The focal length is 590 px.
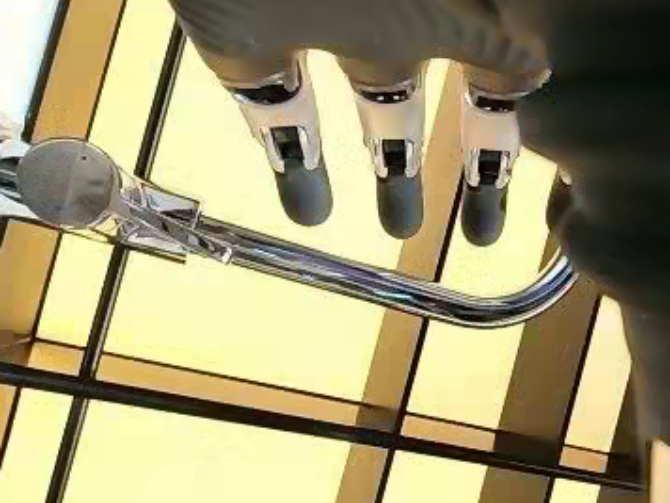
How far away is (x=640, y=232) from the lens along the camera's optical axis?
59mm

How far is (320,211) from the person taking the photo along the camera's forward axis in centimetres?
21.8

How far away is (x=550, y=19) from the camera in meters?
0.058

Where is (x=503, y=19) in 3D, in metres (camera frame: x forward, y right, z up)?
(0.063, 0.017, 0.024)

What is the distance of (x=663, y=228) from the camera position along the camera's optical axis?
0.057 meters

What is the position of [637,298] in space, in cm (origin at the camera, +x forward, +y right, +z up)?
(6.1, 3.3, -0.5)

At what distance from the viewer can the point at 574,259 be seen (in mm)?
67

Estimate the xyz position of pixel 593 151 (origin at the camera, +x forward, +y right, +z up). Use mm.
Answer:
(59, 26, 10)

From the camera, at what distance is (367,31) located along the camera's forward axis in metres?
0.087

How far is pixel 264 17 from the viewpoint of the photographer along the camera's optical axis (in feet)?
0.304

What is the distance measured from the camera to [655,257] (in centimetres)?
5.8

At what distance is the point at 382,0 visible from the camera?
8.1 centimetres
